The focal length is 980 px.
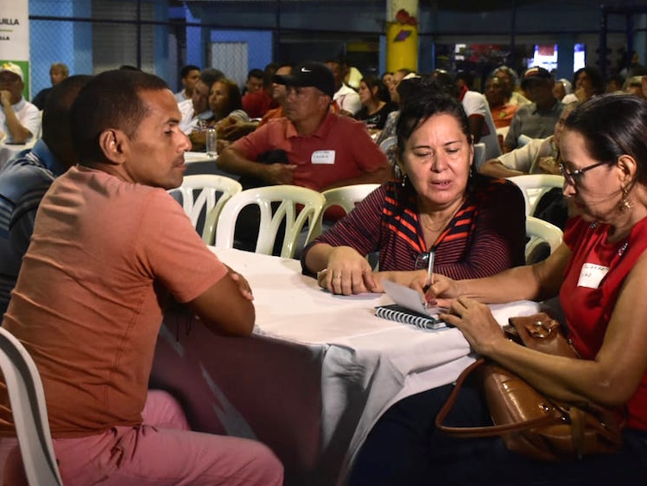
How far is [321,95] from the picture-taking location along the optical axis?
17.2ft

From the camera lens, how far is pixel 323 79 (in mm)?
5294

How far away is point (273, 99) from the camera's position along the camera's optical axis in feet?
27.1

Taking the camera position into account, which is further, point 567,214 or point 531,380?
point 567,214

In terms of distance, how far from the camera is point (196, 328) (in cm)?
246

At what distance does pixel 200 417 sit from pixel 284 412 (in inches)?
13.2

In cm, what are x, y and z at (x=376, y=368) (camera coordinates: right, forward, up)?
(11, 211, -27)

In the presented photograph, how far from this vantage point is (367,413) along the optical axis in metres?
2.11

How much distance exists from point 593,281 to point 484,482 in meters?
0.53

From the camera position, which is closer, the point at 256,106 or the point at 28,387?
the point at 28,387

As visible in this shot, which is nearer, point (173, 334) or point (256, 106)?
point (173, 334)

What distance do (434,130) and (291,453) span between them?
41.0 inches

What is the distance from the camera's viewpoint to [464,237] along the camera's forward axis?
2863 mm

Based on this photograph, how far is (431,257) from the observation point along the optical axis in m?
2.52

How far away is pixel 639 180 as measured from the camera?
7.09 feet

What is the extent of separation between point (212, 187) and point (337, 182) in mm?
919

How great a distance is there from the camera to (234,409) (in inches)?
95.5

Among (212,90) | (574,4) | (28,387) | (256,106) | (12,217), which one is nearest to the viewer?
(28,387)

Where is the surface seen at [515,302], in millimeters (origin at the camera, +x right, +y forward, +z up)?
(515, 2612, -159)

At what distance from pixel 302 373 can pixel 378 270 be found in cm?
84

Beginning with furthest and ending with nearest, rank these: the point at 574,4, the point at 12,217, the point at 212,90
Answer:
the point at 574,4
the point at 212,90
the point at 12,217

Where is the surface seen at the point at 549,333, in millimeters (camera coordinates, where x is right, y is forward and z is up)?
(511, 2196, -204)

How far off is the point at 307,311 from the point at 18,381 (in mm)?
766
